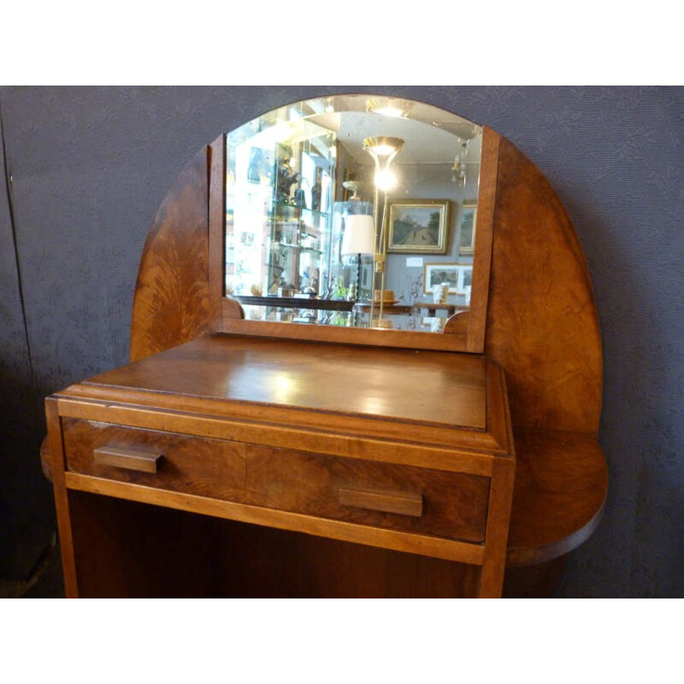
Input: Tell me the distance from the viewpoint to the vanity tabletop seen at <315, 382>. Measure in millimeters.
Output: Around 901 mm
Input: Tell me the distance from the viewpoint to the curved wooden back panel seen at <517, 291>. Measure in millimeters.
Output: Around 1085 mm
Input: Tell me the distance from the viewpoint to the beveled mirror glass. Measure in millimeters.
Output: Around 1139 mm
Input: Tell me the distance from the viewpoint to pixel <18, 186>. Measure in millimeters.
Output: Around 1442 mm
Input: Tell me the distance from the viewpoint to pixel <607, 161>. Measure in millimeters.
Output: Around 1094 mm
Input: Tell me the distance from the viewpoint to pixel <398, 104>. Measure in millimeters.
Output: Around 1124 mm
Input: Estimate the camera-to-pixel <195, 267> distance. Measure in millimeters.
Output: Around 1231 mm
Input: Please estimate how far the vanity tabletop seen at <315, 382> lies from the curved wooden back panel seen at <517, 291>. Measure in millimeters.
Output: Around 437 mm
